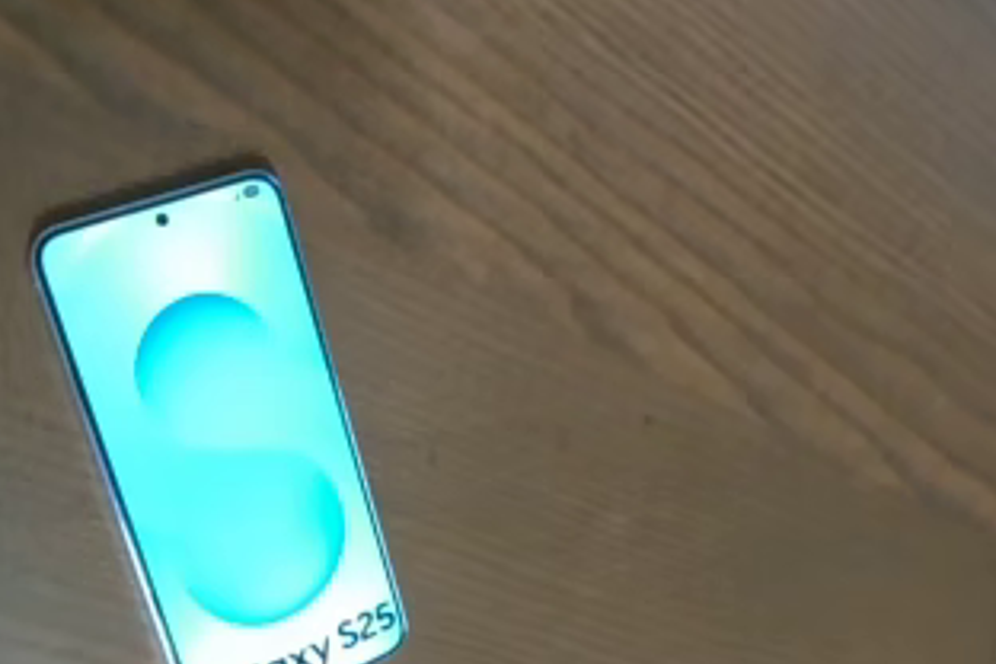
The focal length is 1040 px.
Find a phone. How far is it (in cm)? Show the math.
Pixel: (170, 269)
Endpoints: (108, 488), (347, 418)
Size in pixels = sqrt((347 - 108)^2 + (488 - 418)^2) = 249 px
Physical size ≈ 6.9 cm
Distance from the camera = focal length * physical size / size in pixels = 1040 * 6.9 / 249 = 28.8 cm
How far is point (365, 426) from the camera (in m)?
0.308
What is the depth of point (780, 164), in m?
0.381
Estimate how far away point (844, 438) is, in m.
0.414
